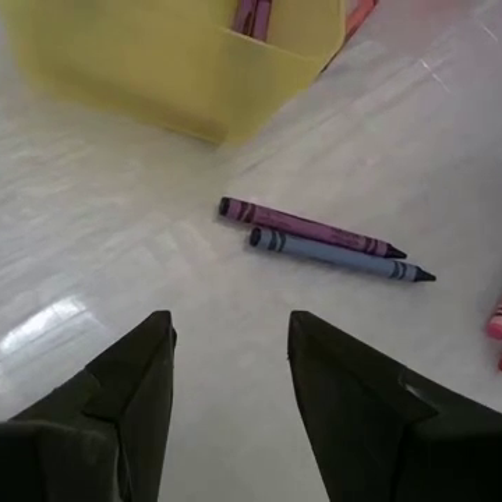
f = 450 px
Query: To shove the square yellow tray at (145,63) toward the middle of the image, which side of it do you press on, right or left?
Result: left
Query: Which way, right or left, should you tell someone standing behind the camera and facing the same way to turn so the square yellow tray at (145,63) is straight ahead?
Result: left
